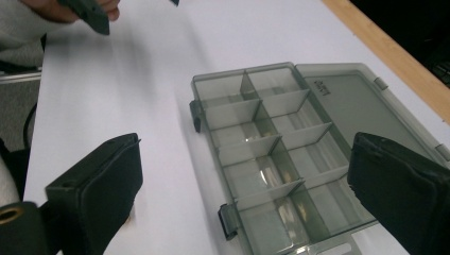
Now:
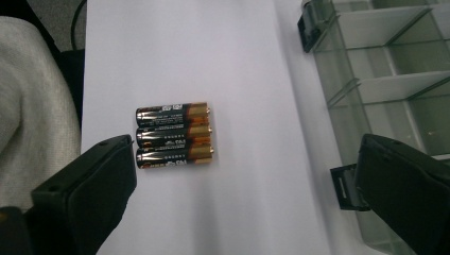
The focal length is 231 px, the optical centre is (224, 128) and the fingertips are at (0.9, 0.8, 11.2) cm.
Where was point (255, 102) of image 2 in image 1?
[164, 172]
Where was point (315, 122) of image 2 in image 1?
[208, 180]
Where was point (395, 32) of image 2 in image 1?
[250, 114]
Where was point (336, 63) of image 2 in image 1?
[209, 139]
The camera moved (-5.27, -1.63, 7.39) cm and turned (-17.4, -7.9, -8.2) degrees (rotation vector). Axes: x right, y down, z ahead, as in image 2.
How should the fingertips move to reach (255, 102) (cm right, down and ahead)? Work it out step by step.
In image 1: (164, 172)
Lens distortion: small
With the camera's turn undone = (164, 172) rotated by (17.4, 7.9, 8.2) degrees = (197, 95)
Disparity in x = 197 - 255 = -58 px
Pixels from centre = 197 - 224 = -27 px
Depth = (focal length * move right - pixels from centre * move ahead) / disparity = (231 * (-5.27) - (-27) * 7.39) / (-58) = (-1217.37 - (-199.53)) / (-58) = -1017.84 / (-58) = 17.5 cm
Right of the camera = (x - centre x) * depth / focal length = (255 - 224) * 17.5 / 231 = 2.3 cm
Down from the camera = (y - centre y) * depth / focal length = (102 - 128) * 17.5 / 231 = -2.0 cm
Offset = (right, down, depth) - fingertips = (2.3, -2.0, 17.5) - (0.9, 0.8, 11.2) = (1.4, -2.8, 6.3) cm
Would closing now pinch that exact spot? no
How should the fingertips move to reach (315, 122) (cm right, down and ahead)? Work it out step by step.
In image 1: (208, 180)
Lens distortion: small
With the camera's turn undone = (208, 180) rotated by (17.4, 7.9, 8.2) degrees = (238, 109)
Disparity in x = 238 - 315 = -77 px
Pixels from centre = 238 - 224 = 14 px
Depth = (focal length * move right - pixels from centre * move ahead) / disparity = (231 * (-5.27) - 14 * 7.39) / (-77) = (-1217.37 - 103.46) / (-77) = -1320.83 / (-77) = 17.2 cm
Right of the camera = (x - centre x) * depth / focal length = (315 - 224) * 17.2 / 231 = 6.8 cm
Down from the camera = (y - centre y) * depth / focal length = (122 - 128) * 17.2 / 231 = -0.4 cm
Offset = (right, down, depth) - fingertips = (6.8, -0.4, 17.2) - (0.9, 0.8, 11.2) = (5.9, -1.2, 6.0) cm
Would closing now pinch that exact spot? no
